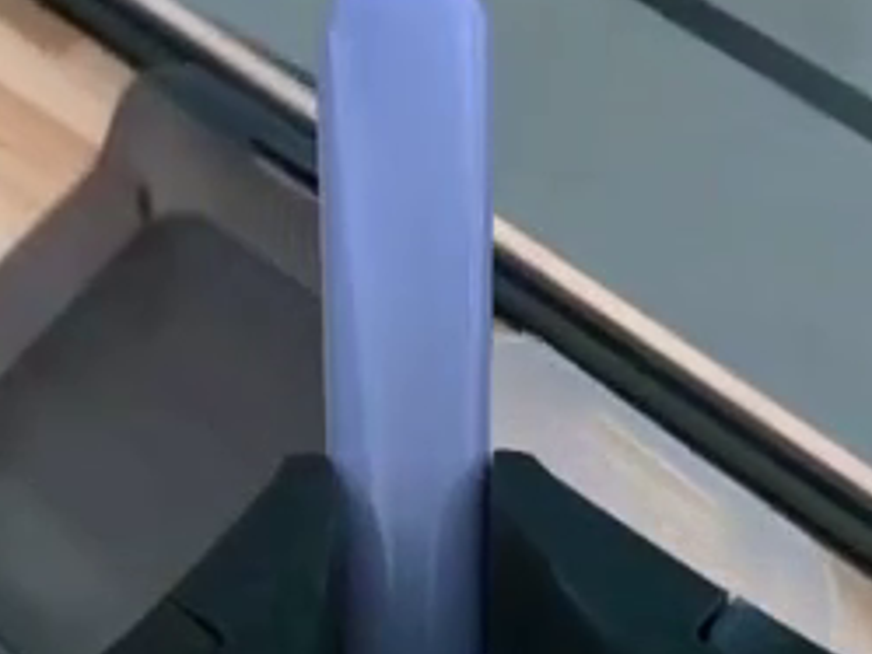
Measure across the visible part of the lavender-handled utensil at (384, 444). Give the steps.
True size ~ 1.4 cm
Edge pixels: (327, 444), (488, 444)
Size in pixels = 488 - 327 = 161 px
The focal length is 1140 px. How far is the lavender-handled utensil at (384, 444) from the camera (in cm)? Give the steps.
Depth = focal length * true size / size in pixels = 1140 * 1.4 / 161 = 9.9 cm
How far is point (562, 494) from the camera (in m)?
0.10
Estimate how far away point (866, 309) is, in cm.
146.3
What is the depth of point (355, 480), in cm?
10.0
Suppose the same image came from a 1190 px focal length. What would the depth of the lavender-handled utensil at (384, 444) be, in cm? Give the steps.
Depth = focal length * true size / size in pixels = 1190 * 1.4 / 161 = 10.3 cm
